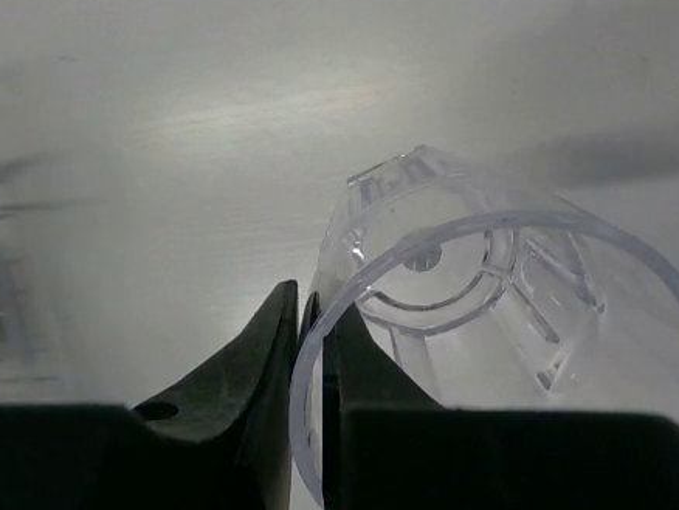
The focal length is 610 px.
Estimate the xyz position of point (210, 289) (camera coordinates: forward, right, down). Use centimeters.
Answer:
(34.1, -7.3, 1.9)

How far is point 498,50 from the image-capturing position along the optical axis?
10.35 inches

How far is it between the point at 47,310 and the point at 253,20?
22.7 cm

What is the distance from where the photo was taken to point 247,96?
30.6 centimetres

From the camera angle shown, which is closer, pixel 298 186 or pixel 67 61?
pixel 298 186

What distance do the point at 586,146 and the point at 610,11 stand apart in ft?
0.184

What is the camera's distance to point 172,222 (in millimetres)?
339

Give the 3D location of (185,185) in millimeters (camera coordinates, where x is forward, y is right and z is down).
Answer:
(331, -85, -38)

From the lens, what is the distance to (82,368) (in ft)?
1.271

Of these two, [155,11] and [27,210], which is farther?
[27,210]

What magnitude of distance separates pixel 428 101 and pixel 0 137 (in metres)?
0.264

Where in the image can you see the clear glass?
[509, 273]

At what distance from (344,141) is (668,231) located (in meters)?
0.150

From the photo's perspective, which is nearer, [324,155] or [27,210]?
[324,155]

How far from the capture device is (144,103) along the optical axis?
327 millimetres

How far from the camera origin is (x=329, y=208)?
30.6 cm

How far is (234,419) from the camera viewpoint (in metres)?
0.071

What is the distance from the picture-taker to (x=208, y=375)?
0.296 feet
